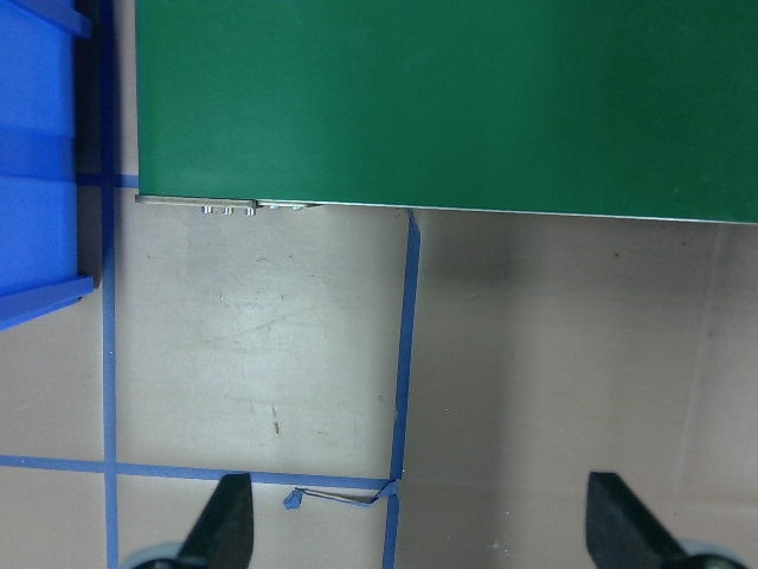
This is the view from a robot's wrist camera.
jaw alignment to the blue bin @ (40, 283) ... 25.1 centimeters left, then 3.4 centimeters up.
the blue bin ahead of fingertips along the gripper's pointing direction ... 22.4 centimeters.
